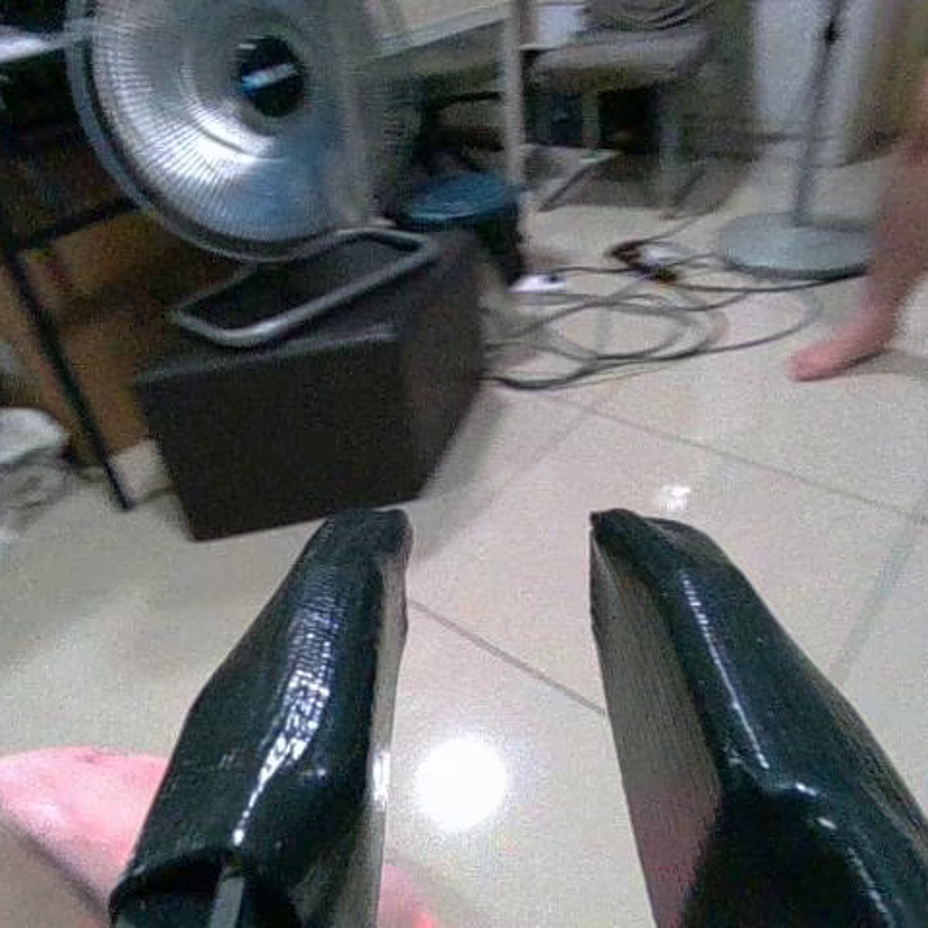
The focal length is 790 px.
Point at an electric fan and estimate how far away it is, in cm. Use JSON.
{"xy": [254, 120], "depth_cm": 94.1}
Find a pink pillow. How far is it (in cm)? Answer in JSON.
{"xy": [82, 801], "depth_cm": 51.1}
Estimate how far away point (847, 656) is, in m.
0.893
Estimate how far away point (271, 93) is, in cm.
92.6
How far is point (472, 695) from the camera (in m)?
0.904
